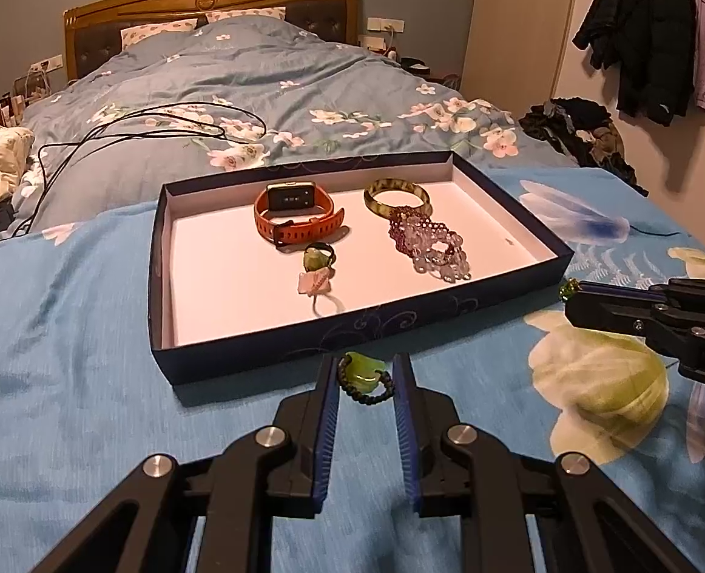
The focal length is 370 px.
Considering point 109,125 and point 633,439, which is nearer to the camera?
point 633,439

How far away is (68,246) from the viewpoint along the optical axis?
0.840ft

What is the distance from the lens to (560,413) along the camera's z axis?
7.42 inches

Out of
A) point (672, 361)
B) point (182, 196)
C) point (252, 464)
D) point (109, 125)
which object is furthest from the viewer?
point (109, 125)

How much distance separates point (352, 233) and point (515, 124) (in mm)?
739

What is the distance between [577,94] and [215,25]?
1.905 meters

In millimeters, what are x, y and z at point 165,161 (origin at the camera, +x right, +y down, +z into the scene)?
(-281, -184, 486)

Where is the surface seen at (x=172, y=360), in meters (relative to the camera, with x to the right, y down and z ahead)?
(-0.092, 0.038, 0.173)

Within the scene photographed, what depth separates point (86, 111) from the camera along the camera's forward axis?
711 mm

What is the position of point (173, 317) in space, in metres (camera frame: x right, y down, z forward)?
(-0.116, 0.021, 0.223)

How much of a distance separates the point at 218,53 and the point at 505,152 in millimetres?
1220

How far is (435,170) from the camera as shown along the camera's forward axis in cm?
37.8

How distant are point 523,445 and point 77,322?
0.952ft

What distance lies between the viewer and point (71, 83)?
1.466 meters

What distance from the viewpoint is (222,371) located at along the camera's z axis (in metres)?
0.194

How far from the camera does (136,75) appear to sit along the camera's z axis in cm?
114.3

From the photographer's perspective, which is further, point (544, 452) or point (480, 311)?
point (480, 311)

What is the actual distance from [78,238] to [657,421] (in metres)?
0.475

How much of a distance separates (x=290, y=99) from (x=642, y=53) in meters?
1.357

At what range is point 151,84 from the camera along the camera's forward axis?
0.796 meters

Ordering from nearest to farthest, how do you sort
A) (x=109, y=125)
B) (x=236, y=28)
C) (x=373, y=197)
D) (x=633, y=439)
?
(x=633, y=439), (x=373, y=197), (x=109, y=125), (x=236, y=28)

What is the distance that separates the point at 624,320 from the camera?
0.137m

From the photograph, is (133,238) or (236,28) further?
(236,28)
